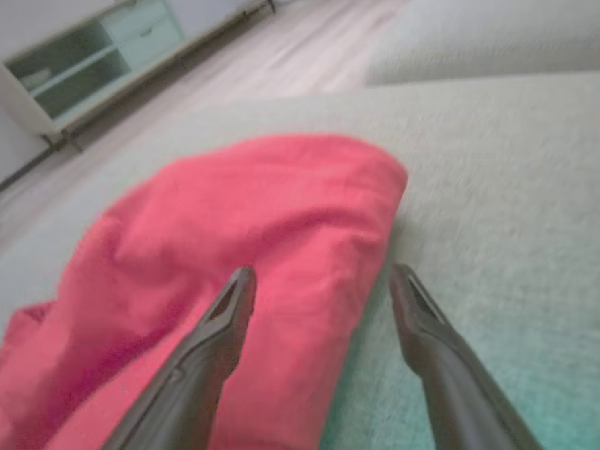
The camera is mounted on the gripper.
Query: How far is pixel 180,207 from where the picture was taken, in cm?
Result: 13.4 centimeters or so.
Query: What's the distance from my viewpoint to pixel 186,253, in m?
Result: Estimated at 0.127 meters.
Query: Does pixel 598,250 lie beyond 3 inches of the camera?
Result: yes
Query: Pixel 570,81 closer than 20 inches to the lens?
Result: yes
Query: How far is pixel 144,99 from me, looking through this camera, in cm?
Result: That's 214.8 centimeters.
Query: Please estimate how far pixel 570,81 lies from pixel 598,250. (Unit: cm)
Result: I'd say 15.7 centimeters.
